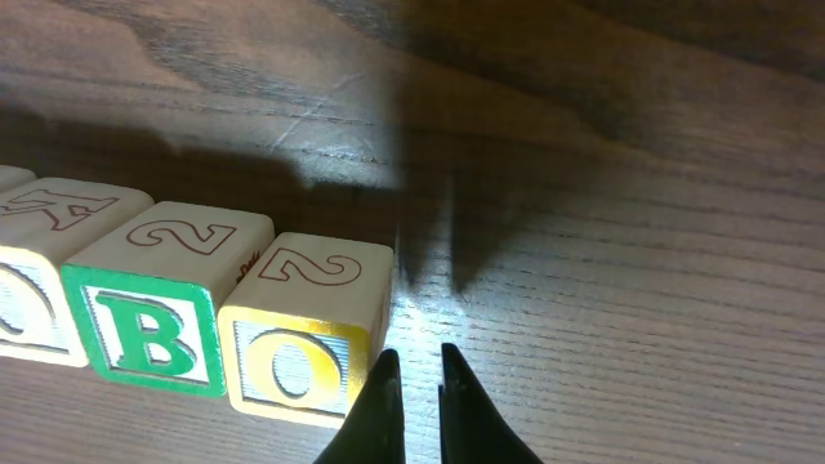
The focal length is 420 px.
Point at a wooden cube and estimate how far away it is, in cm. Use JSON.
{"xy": [302, 316], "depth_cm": 7.7}
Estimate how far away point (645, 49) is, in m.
0.078
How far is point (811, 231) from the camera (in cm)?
8.9
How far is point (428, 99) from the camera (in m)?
0.086
